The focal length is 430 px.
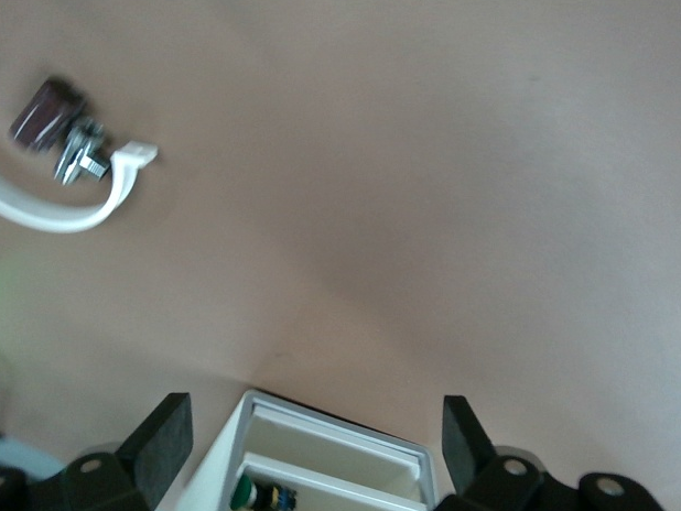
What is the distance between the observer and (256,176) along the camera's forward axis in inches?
14.60

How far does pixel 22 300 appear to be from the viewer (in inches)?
19.02

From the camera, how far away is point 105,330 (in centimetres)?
50.7

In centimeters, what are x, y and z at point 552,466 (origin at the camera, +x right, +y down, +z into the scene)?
(31.4, 31.2, 62.3)

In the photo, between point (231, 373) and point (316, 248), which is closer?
point (316, 248)

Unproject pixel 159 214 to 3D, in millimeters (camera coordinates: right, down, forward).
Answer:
(-170, -39, 401)

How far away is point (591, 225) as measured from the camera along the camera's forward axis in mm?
376

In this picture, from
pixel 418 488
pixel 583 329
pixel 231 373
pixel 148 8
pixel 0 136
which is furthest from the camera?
pixel 418 488

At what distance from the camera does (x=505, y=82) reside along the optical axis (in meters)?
0.31

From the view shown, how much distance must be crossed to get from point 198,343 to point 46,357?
0.21 m

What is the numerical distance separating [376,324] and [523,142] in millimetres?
236

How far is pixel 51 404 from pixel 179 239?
0.40 m

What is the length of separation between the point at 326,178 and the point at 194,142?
114 millimetres

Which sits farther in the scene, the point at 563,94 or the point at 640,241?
the point at 640,241

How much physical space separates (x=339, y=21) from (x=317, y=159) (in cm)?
10.4

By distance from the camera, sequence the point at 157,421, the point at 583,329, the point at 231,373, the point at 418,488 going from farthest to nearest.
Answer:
the point at 418,488
the point at 231,373
the point at 583,329
the point at 157,421

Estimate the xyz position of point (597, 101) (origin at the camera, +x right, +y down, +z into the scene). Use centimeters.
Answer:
(19.2, -11.4, 31.4)

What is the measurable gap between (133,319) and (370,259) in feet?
0.94

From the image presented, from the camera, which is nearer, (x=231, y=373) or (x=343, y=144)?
(x=343, y=144)

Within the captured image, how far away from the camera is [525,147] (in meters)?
0.34

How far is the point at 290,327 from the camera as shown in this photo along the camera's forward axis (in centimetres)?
48.1

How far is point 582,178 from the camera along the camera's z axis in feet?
1.15

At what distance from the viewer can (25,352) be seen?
0.54m
